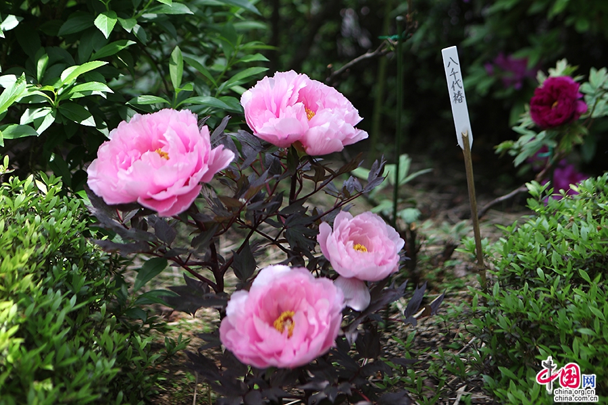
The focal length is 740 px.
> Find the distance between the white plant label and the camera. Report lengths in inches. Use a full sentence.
The estimated depth of the white plant label from the camera is 44.2in.
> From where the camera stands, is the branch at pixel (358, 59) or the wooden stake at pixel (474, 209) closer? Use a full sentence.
Out of the branch at pixel (358, 59) and the wooden stake at pixel (474, 209), closest to the camera is the wooden stake.
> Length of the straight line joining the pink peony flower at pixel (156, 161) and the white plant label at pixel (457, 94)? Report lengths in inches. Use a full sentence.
The real-world distance between the pink peony flower at pixel (156, 161) and the white plant label at pixel (457, 94) is approximately 19.5in.
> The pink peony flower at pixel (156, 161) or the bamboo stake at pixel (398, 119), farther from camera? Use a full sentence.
Between the pink peony flower at pixel (156, 161) and the bamboo stake at pixel (398, 119), the greater distance from the camera belongs to the bamboo stake.
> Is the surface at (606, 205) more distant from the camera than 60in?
no
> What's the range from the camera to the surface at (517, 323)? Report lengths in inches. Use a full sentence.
From the viewpoint of this photo, the surface at (517, 323) is 39.7in away.
